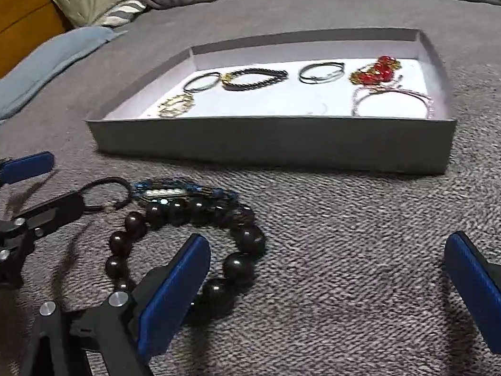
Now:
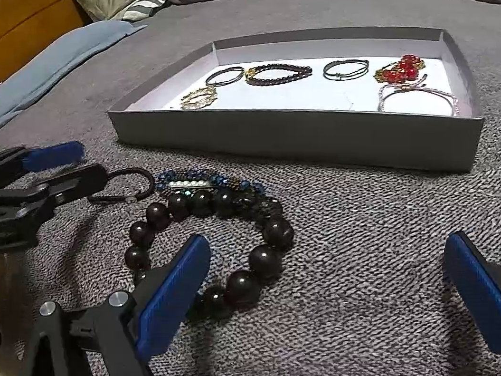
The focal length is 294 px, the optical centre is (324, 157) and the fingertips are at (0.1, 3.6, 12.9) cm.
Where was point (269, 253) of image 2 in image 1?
[242, 260]
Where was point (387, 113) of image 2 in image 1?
[360, 117]
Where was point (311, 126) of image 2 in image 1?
[285, 131]
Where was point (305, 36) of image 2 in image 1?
[282, 39]
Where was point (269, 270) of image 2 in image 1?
[242, 277]
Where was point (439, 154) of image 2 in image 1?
[413, 156]
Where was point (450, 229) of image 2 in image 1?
[424, 232]
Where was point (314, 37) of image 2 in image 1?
[291, 40]
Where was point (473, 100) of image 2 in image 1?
[447, 100]
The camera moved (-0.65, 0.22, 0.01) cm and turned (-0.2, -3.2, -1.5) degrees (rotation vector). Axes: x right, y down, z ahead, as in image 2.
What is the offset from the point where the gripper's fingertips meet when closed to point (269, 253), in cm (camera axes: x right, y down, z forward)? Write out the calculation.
Same point in image 1: (242, 260)
Lens distortion: too large to triangulate
Depth by eye ≈ 11.8 cm
Right of the camera ≈ -2.3 cm
Down from the camera ≈ 4.1 cm
From the fingertips = (right, down, depth) − fingertips = (-2.3, 4.1, 11.8) − (0.1, 3.6, 12.9) = (-2.4, 0.5, -1.1) cm
If I closed now, would that point be between the fingertips? maybe
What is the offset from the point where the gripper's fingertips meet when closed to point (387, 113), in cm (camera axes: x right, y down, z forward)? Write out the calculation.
Same point in image 1: (360, 117)
Lens distortion: too large to triangulate
Depth by eye ≈ 14.5 cm
Right of the camera = (x − centre x) × depth / focal length = (387 − 324) × 14.5 / 294 = 3.1 cm
Down from the camera = (y − centre y) × depth / focal length = (113 − 157) × 14.5 / 294 = -2.2 cm
From the fingertips = (right, down, depth) − fingertips = (3.1, -2.2, 14.5) − (0.1, 3.6, 12.9) = (3.0, -5.8, 1.6) cm
If I closed now, would that point be between the fingertips? no
